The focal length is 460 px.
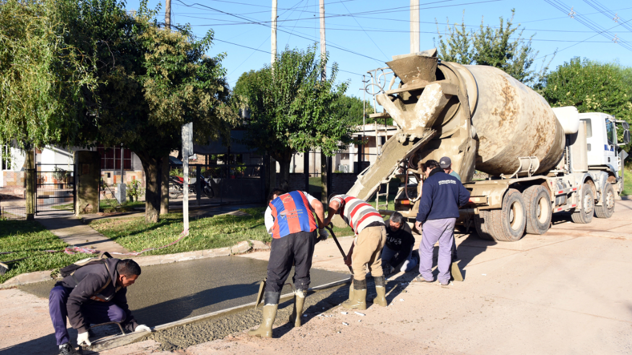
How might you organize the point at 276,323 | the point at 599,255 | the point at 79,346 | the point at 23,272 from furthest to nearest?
the point at 599,255 → the point at 23,272 → the point at 276,323 → the point at 79,346

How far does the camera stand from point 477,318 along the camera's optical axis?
5.11 meters

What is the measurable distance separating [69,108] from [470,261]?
7.82m

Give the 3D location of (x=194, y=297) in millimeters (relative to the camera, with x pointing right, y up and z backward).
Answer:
(-1612, -1591, -6120)

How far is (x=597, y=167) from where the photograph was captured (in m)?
13.9

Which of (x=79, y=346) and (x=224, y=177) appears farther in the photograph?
(x=224, y=177)

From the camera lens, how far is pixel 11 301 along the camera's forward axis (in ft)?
19.5

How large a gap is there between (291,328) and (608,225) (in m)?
11.1

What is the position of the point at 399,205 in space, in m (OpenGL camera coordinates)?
(1.73, -0.57, -9.55)

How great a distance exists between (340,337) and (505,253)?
5306 mm

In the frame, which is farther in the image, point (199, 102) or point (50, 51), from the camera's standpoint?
point (199, 102)

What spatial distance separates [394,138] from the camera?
345 inches

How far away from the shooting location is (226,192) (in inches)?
743

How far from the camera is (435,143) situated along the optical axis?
897 cm

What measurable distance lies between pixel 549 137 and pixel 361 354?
8.95m

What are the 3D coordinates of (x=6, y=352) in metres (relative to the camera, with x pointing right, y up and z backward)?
(-2.81, -1.59, -4.20)

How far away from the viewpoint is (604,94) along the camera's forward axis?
88.8 feet

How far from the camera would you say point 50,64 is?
7.83 meters

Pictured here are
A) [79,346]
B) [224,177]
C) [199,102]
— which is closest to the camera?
[79,346]

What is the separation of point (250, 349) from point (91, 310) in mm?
1530

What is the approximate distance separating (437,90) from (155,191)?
8.40m

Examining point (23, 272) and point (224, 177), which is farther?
point (224, 177)

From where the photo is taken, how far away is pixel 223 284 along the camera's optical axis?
6.81 meters
